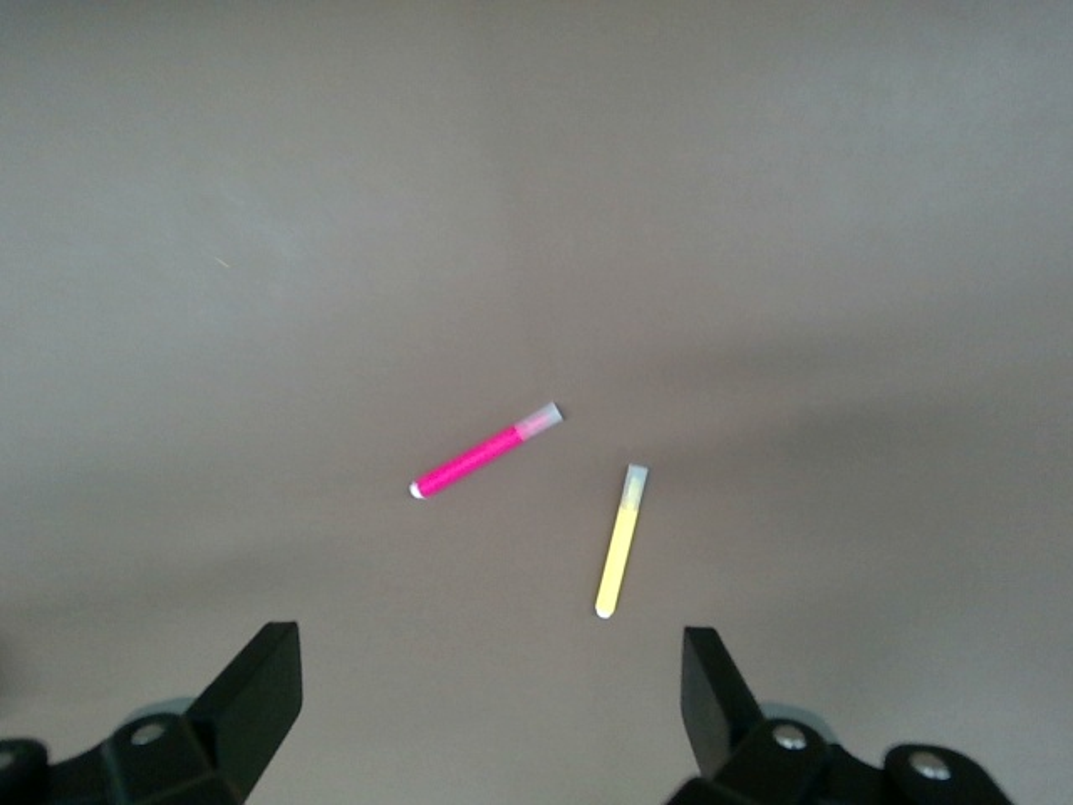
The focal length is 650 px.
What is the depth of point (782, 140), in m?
0.472
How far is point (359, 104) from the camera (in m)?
0.461
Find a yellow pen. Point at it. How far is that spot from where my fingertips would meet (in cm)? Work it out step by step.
Where the fingertips would meet: pixel (497, 641), depth ≈ 16.4 cm
Yellow pen: pixel (634, 473), depth ≈ 51.9 cm
Ahead = object depth - fingertip depth = 51.9 - 16.4 = 35.5 cm
Right of the fingertips ≈ 8.6 cm
Down from the fingertips ≈ -0.5 cm
Distance = sqrt(ahead^2 + right^2 + down^2) = sqrt(35.5^2 + 8.6^2 + (-0.5)^2) = 36.5 cm
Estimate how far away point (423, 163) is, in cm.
47.0
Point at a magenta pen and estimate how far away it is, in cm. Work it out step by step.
Pixel: (497, 445)
Edges: (413, 493), (558, 410)
Apparent span = sqrt((558 - 413)^2 + (493 - 410)^2) = 167 px
Physical span ≈ 13.3 cm
Depth = focal length * physical span / apparent span = 650 * 13.3 / 167 = 51.8 cm
